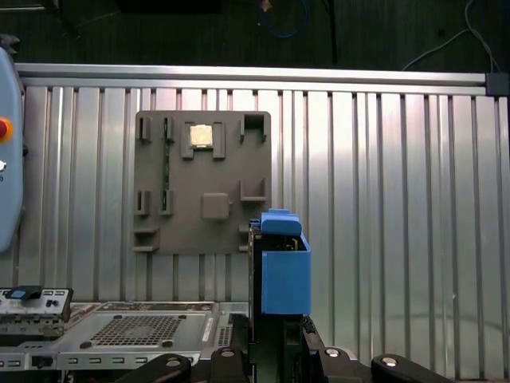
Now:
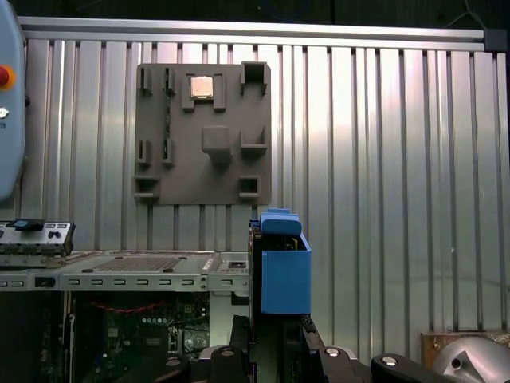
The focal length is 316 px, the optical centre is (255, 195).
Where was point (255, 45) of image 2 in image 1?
[255, 90]
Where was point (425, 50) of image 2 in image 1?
[426, 94]
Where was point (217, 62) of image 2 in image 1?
[216, 108]
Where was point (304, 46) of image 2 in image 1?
[305, 91]
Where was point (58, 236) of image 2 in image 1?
[56, 305]
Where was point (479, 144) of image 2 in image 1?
[480, 190]
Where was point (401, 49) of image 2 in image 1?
[402, 94]
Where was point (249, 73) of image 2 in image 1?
[248, 122]
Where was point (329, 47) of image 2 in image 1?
[330, 92]
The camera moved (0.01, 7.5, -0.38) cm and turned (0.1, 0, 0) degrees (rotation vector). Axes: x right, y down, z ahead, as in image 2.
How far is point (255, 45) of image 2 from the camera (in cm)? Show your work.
In image 1: (255, 90)
Lens distortion: small
Without the rotation = (255, 90) rotated by (-0.1, 0, 0) degrees = (255, 91)
Parallax in y = 91 - 45 = 46 px
Pixels from centre = 91 - 195 = -104 px
Depth = (focal length · move down - pixels from centre · move ahead) / parallax = (316 · 7.5 - (-104) · (-0.38)) / 46 = (2370 - 39.52) / 46 = 2330.48 / 46 = 50.7 cm
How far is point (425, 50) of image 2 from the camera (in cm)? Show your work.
In image 1: (426, 94)
Lens distortion: small
Without the rotation = (426, 94) rotated by (-0.1, 0, 0) degrees = (426, 95)
Parallax in y = 95 - 50 = 45 px
Pixels from centre = 95 - 195 = -100 px
Depth = (focal length · move down - pixels from centre · move ahead) / parallax = (316 · 7.5 - (-100) · (-0.38)) / 45 = (2370 - 38) / 45 = 2332 / 45 = 51.8 cm
